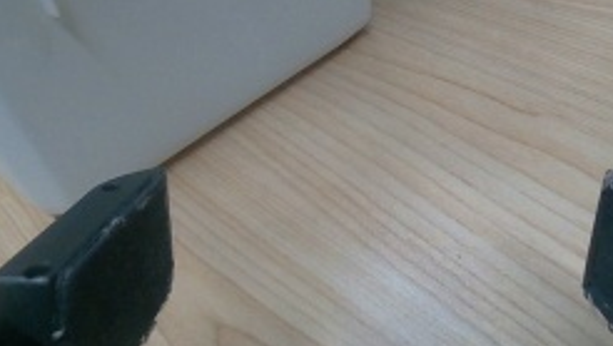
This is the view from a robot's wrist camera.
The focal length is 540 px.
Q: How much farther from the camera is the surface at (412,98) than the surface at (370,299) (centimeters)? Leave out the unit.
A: 5.9
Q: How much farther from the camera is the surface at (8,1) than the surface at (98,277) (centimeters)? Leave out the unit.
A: 5.9
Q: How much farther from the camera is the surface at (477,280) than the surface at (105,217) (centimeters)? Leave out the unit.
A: 7.0
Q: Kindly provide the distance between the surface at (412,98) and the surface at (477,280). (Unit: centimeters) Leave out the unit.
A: 8.3
